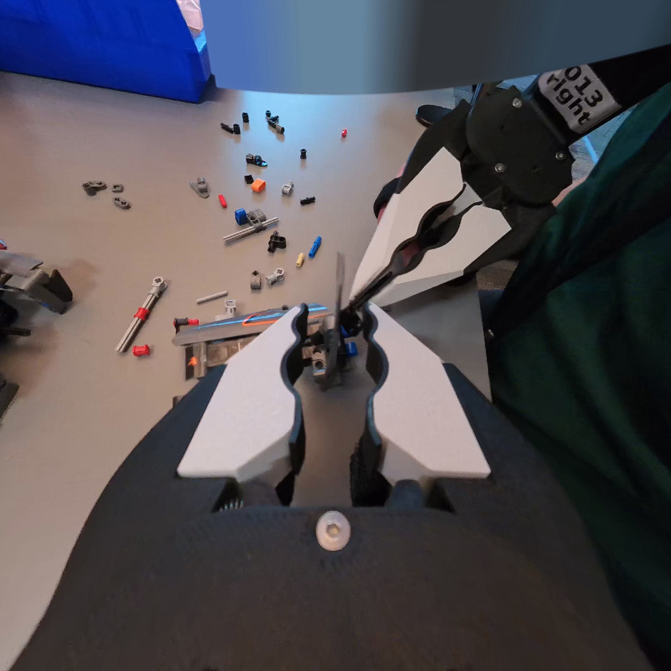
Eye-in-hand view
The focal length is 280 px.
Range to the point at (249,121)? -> approximately 347 millimetres
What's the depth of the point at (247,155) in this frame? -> approximately 304 millimetres
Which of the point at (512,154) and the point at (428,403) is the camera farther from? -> the point at (512,154)
